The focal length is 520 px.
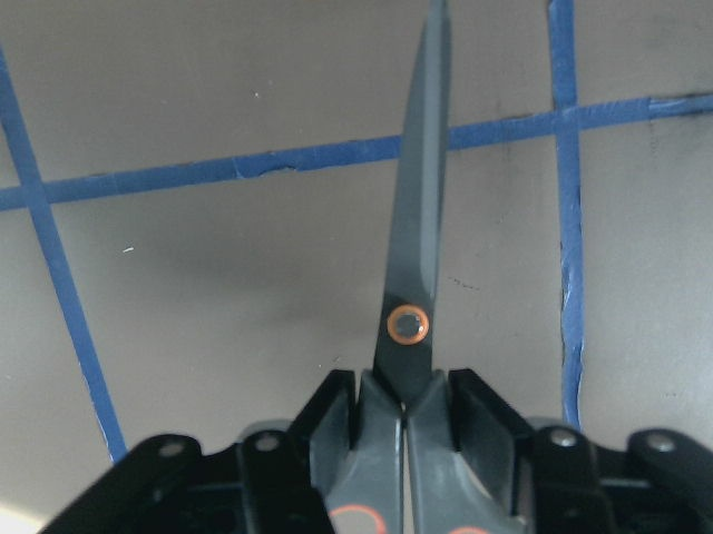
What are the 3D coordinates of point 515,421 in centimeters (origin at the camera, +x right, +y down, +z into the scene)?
(3.2, 3.4, 11.3)

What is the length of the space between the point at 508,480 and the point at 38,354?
0.24m

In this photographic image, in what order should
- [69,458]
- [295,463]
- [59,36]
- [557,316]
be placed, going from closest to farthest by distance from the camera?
[295,463] → [59,36] → [557,316] → [69,458]

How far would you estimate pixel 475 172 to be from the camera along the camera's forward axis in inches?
9.22

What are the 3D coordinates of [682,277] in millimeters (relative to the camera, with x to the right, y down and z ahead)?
(152, 6, 250)

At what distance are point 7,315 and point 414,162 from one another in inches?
8.86

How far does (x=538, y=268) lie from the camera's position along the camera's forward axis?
0.25 meters

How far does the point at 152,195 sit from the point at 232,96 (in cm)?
5.8

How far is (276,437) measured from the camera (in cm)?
10.4

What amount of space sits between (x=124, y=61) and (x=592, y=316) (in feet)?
0.80

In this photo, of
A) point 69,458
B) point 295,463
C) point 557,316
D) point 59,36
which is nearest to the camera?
point 295,463

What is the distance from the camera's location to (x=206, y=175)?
0.764ft

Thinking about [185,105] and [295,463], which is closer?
[295,463]

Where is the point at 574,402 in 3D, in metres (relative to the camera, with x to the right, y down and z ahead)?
(0.108, 0.071, 0.269)

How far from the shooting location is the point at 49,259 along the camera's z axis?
243 millimetres

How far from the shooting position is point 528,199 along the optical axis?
0.780ft

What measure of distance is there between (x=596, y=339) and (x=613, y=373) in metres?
0.02

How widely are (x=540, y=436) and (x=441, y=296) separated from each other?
0.15 m

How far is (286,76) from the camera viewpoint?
221mm

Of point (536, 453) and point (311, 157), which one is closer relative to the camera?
point (536, 453)

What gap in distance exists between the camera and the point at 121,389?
264 millimetres

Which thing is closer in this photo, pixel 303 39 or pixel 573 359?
pixel 303 39

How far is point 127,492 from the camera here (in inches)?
3.51
